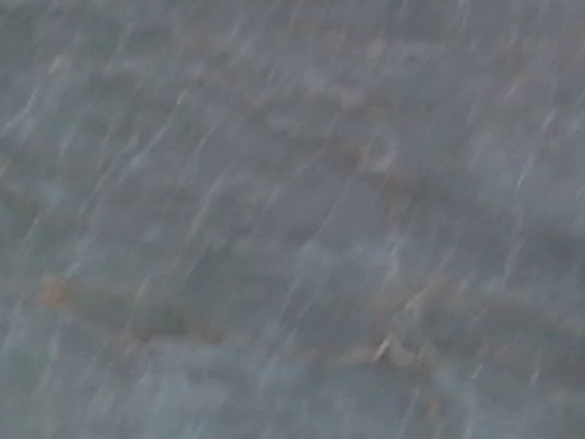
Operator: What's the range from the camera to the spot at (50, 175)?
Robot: 33.3 cm
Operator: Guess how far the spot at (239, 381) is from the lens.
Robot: 26.9 cm
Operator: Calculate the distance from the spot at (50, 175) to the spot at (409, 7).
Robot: 15.3 cm
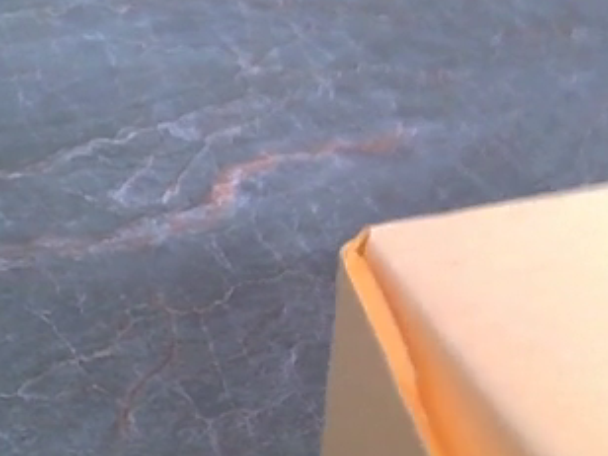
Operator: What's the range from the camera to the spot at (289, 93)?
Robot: 28.3 cm
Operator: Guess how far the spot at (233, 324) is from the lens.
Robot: 20.5 cm
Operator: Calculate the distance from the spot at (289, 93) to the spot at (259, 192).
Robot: 5.5 cm
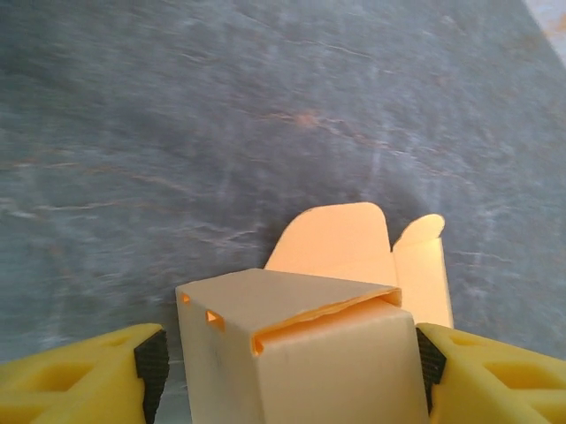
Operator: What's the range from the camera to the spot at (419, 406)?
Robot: 8.1 cm
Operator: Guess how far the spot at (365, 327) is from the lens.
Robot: 7.7 cm
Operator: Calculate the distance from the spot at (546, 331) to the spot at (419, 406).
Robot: 35.8 cm
